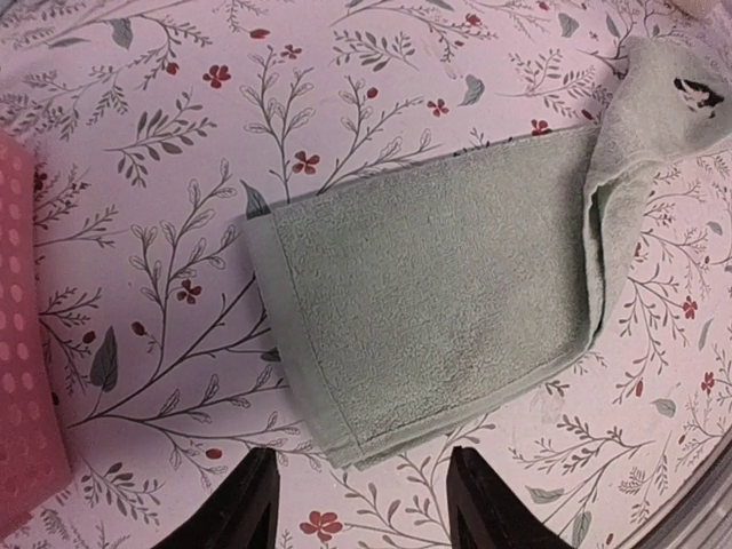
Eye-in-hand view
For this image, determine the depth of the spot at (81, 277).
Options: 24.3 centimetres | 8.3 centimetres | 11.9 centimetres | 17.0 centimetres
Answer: 17.0 centimetres
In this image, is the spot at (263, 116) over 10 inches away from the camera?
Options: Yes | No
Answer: No
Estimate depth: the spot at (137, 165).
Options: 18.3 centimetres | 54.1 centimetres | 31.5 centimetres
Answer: 18.3 centimetres
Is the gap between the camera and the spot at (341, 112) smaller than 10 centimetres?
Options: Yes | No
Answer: No
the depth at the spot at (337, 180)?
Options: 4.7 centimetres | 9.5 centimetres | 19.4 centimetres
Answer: 19.4 centimetres
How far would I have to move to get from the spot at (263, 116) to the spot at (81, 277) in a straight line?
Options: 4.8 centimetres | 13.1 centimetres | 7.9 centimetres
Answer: 13.1 centimetres
